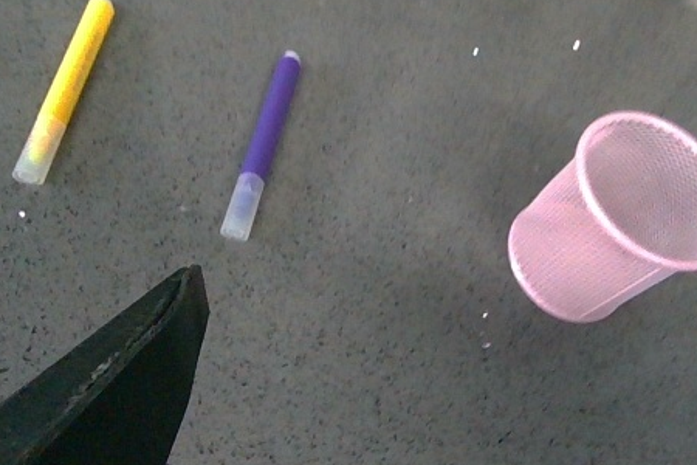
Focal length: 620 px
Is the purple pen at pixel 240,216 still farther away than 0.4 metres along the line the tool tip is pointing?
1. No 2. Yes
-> 1
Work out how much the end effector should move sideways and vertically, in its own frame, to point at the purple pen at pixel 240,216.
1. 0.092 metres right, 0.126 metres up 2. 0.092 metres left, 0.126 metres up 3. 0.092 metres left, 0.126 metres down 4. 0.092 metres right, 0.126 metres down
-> 3
